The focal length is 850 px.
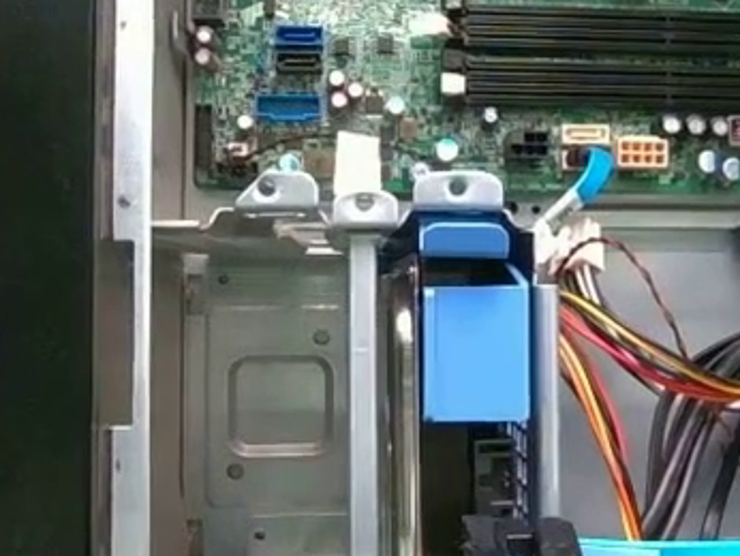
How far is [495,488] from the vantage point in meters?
0.167

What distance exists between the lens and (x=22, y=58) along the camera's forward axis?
0.144m

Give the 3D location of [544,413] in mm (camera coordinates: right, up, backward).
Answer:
(35, -27, -169)

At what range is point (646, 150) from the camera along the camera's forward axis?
296 mm

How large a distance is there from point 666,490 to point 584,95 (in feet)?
0.459

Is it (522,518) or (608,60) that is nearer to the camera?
(522,518)

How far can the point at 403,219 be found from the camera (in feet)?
0.533

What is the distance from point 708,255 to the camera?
316 mm

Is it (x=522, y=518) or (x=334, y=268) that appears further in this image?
(x=334, y=268)

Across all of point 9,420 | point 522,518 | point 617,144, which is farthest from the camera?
point 617,144

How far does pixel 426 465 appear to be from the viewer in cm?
16.6

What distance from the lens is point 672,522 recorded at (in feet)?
0.834

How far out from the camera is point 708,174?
30.4 cm

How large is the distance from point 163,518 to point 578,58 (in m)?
0.211

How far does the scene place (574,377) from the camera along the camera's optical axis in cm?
25.7

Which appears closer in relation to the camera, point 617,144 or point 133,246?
point 133,246

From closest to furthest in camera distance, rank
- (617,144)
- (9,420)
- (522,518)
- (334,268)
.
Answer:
(9,420) → (522,518) → (617,144) → (334,268)

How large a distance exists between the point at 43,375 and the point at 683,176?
23.9 cm

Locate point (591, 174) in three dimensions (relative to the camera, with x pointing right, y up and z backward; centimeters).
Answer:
(6.9, 3.2, -25.7)

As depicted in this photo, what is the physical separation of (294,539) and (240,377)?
0.062m

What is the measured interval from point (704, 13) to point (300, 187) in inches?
8.29

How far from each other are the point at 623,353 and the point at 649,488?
0.042 metres

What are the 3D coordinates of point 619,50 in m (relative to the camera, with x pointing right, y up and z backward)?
(0.091, 0.083, -0.298)
